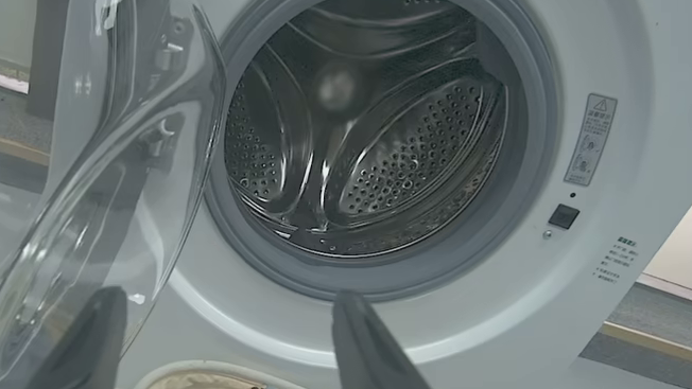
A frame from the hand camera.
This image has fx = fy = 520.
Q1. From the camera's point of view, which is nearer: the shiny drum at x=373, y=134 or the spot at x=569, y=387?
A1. The nearer one is the shiny drum at x=373, y=134.

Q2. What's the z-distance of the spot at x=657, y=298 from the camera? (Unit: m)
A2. Its depth is about 1.718 m.

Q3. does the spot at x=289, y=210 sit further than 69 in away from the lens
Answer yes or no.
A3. No

